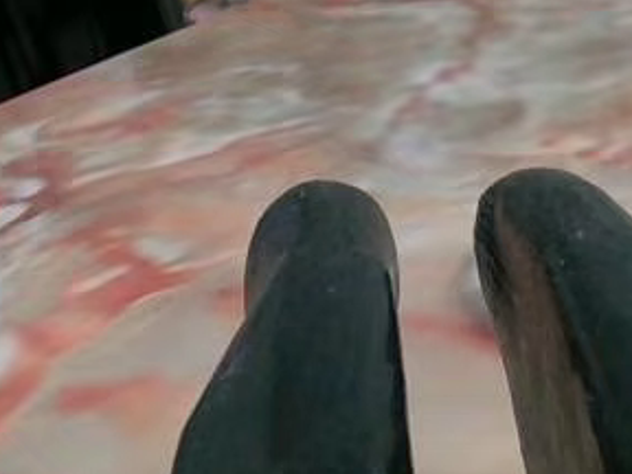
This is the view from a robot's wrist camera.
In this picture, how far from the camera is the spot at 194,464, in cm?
6.7 cm.

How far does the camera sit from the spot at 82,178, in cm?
51.5 cm.

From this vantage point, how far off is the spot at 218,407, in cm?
6.9 cm.

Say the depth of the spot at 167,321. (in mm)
359 mm.

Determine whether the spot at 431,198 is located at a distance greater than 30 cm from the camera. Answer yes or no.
Yes.

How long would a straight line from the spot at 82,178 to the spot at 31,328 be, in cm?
15.8 cm.

